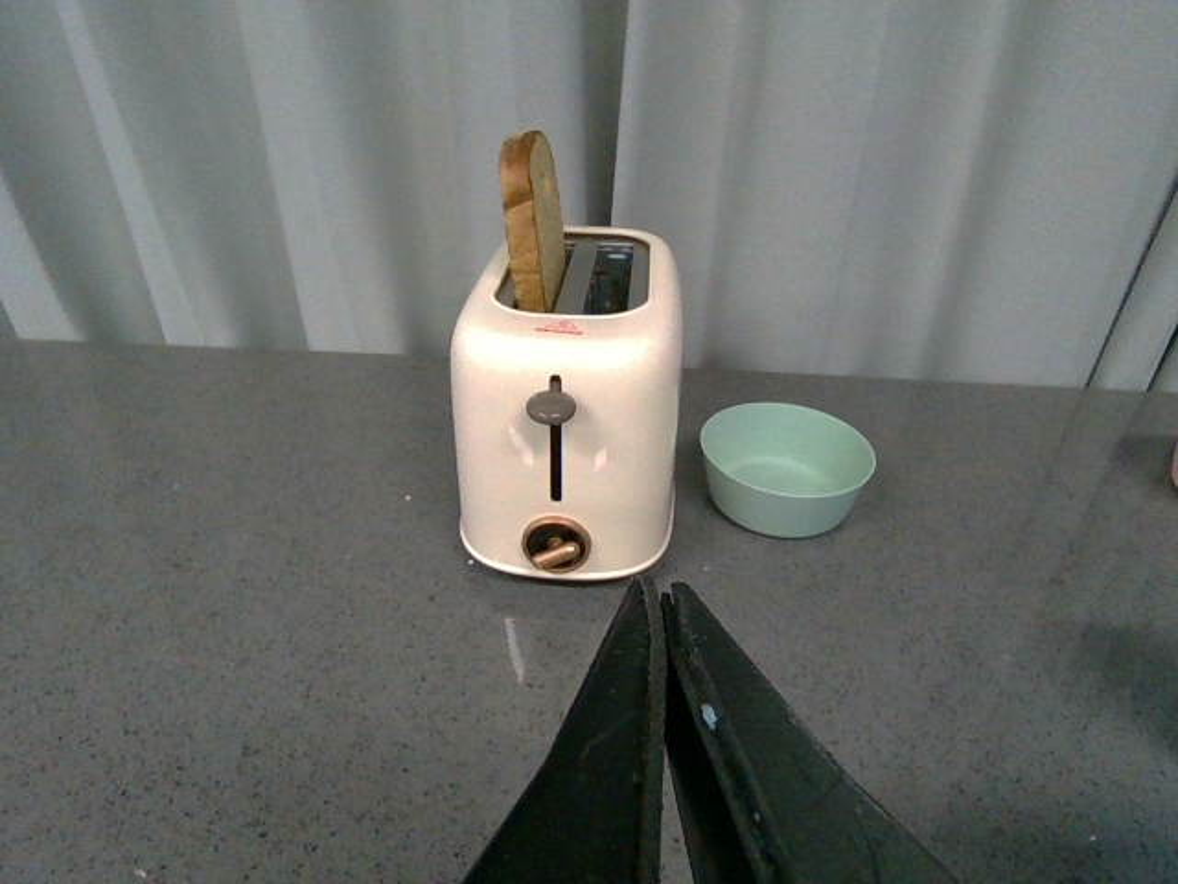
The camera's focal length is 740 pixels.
the green bowl - width: 11.2 centimeters
